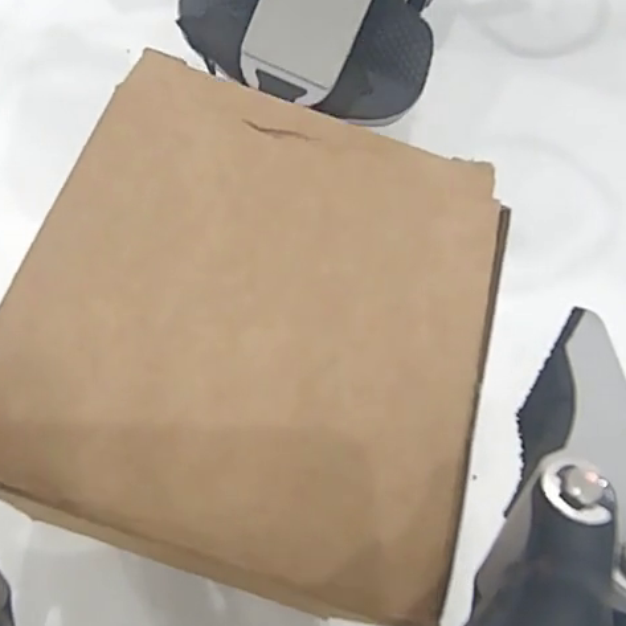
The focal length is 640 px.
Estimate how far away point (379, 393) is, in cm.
10.5
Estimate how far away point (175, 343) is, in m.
0.106
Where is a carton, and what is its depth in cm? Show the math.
Pixel: (240, 344)
Edge pixels: (22, 262), (475, 414)
Span in pixels = √((475 − 22)² + (414 − 262)²) = 478 px
Actual span ≈ 8.2 cm
Distance from the camera = focal length × actual span / span in pixels = 640 × 8.2 / 478 = 11.0 cm
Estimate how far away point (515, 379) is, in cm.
19.2
